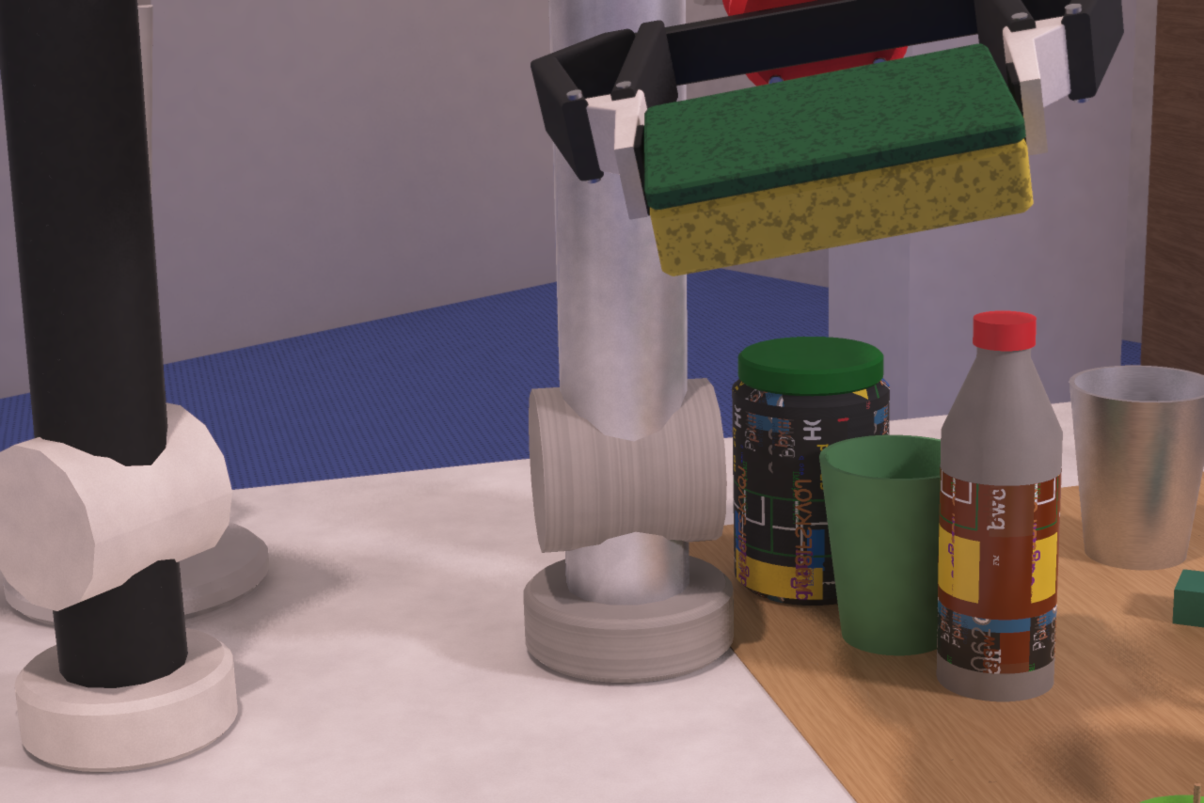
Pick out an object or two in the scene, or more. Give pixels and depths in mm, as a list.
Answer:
- sponge (834,160): 481 mm
- cup (1138,462): 1084 mm

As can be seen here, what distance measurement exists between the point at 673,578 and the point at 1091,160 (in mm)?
2679

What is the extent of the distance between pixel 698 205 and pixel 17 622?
71.9cm

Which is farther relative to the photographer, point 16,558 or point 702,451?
point 702,451

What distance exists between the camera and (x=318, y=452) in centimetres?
360.2

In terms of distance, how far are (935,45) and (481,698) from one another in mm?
2582

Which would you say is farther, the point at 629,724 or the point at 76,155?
the point at 629,724

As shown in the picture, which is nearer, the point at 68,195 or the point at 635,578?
the point at 68,195

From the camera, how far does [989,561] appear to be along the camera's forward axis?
922 mm

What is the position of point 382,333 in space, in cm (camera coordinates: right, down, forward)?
(-52.8, -16.4, 454.8)

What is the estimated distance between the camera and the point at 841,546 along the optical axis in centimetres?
99.5

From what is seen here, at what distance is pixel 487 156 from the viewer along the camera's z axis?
15.872 ft

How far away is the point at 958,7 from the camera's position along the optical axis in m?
0.598

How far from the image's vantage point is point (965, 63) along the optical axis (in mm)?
519

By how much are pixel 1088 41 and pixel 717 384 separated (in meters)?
3.464

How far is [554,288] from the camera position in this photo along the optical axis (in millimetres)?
4991

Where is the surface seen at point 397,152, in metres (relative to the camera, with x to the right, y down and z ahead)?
(-0.502, -0.611, 4.646)

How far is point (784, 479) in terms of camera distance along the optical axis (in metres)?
1.049
